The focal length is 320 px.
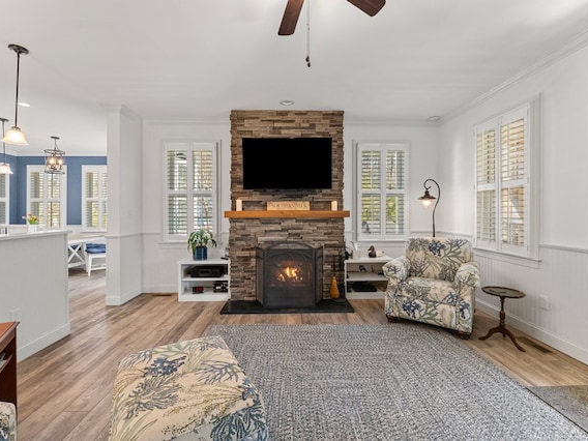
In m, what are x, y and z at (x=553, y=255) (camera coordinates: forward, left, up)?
(2.92, -2.37, -0.32)

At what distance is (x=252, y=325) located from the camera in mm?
3513

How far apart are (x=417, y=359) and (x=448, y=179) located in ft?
9.88

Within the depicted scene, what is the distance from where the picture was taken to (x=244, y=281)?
4.50 meters

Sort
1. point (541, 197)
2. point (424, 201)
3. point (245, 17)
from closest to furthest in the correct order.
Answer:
1. point (245, 17)
2. point (541, 197)
3. point (424, 201)

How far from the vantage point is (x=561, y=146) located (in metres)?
2.85

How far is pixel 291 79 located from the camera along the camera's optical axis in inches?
136

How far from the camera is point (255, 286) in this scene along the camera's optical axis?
4.51 m

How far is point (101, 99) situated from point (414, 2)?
3.75 m

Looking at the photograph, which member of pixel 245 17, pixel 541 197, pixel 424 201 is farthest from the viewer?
pixel 424 201

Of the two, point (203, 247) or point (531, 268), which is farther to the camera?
point (203, 247)

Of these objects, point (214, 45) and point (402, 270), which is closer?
point (214, 45)

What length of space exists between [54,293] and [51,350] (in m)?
0.52

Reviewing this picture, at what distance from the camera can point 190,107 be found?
14.2 ft

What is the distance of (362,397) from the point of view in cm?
212

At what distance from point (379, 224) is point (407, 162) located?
107 cm

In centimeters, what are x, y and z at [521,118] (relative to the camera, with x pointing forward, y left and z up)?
(326, -232, 104)

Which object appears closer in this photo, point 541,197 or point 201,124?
point 541,197

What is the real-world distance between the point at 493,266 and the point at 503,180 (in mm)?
997

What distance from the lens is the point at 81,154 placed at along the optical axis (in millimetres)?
7403

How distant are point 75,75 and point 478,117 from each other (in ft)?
15.2

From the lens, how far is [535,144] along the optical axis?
309 cm

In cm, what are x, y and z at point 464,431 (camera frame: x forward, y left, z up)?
(179, -95, -118)
